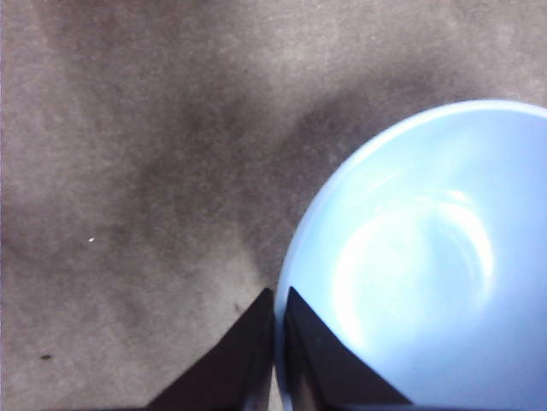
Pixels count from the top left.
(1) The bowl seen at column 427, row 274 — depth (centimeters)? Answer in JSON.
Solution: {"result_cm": 17}
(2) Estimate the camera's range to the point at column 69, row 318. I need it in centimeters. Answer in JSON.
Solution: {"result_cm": 15}
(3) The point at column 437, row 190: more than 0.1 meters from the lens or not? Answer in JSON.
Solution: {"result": true}
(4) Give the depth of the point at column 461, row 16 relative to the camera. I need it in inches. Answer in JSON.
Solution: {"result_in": 7}
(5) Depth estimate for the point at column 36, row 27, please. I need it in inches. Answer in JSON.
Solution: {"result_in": 6}
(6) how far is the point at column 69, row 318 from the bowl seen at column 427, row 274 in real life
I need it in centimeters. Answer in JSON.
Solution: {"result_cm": 15}
